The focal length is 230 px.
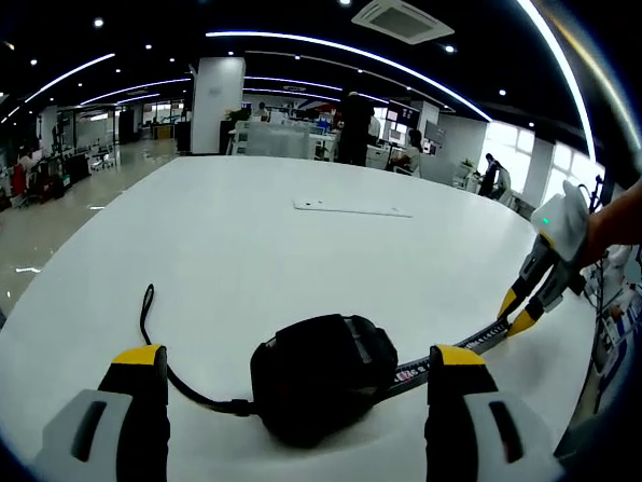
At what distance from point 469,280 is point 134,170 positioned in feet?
15.99

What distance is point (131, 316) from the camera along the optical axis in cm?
15.5

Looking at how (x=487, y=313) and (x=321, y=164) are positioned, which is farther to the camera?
(x=321, y=164)

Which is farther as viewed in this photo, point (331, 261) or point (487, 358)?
point (331, 261)

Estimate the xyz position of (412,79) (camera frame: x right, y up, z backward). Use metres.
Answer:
(2.405, 4.146, -4.396)

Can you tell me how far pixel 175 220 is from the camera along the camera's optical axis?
0.33 meters

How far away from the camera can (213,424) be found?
0.10 metres

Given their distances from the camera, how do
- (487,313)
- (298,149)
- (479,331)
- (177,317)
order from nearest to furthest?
(177,317) < (479,331) < (487,313) < (298,149)

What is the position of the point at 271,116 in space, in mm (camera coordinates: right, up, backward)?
(-1190, 3136, -5019)

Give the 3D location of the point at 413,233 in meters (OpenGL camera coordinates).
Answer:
(0.193, 0.017, -0.449)

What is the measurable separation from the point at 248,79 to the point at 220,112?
169.1cm

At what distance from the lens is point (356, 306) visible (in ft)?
0.78

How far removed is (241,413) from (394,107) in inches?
163.45

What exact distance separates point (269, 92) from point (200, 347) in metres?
6.90

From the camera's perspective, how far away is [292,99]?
18.222ft

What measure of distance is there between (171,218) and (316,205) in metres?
0.29

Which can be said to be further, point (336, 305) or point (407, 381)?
point (336, 305)

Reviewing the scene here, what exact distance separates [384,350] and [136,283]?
0.852 feet

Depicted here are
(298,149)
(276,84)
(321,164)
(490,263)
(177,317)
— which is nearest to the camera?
(177,317)

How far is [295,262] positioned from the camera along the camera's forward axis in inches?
11.44

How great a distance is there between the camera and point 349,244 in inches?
14.12

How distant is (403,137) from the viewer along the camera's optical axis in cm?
348.7

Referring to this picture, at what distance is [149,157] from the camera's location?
12.021ft
